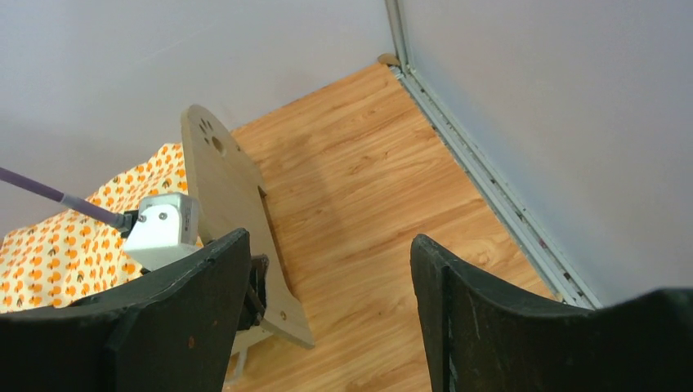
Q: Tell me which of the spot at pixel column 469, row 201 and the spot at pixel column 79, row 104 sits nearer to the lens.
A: The spot at pixel column 469, row 201.
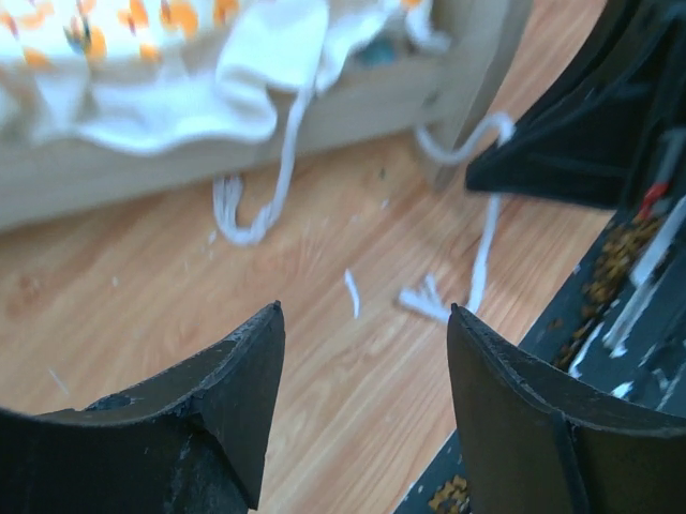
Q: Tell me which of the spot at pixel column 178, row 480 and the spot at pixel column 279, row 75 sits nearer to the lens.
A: The spot at pixel column 178, row 480.
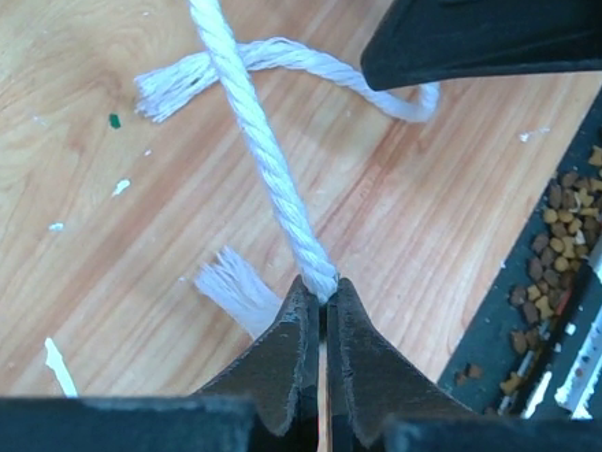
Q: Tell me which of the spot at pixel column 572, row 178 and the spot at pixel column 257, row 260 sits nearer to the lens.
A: The spot at pixel column 257, row 260.
